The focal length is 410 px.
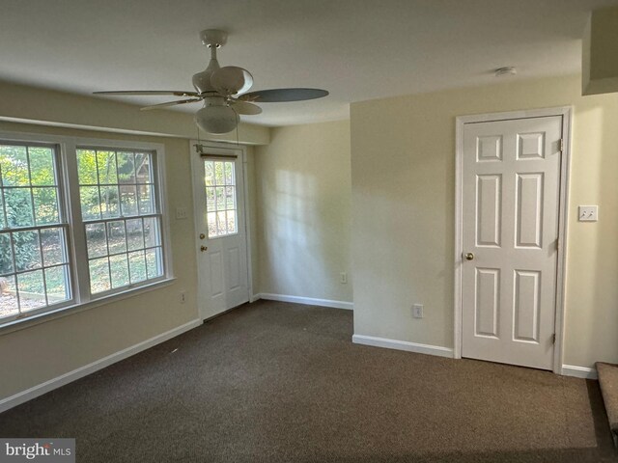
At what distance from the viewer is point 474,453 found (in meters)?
2.25

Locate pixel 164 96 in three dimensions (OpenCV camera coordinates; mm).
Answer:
(-1139, -1062, 3248)

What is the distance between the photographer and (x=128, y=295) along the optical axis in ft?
12.2

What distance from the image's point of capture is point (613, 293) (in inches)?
115

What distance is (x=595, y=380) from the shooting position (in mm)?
3002

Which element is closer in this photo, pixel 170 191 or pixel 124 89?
pixel 124 89

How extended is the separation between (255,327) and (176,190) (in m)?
1.66

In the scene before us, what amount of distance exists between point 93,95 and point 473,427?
3.54m

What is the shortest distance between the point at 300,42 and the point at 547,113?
1953mm

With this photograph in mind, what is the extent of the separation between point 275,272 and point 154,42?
3.71m

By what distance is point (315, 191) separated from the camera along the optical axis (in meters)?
4.96

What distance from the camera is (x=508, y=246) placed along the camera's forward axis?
3.18m

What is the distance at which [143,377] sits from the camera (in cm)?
329

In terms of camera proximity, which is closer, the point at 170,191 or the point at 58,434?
the point at 58,434

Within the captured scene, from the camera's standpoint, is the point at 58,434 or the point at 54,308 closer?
the point at 58,434

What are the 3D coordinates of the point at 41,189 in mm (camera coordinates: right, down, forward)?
(-2022, -317, 3107)

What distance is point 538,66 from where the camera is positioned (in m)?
2.64

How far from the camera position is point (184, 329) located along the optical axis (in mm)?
4316

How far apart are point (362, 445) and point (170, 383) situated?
5.25ft

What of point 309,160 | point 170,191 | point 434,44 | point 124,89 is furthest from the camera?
point 309,160

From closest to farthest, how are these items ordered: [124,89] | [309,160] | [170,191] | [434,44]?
[434,44] → [124,89] → [170,191] → [309,160]

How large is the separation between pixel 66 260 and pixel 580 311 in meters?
3.96

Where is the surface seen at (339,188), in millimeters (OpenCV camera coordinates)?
(355, -501, 4805)
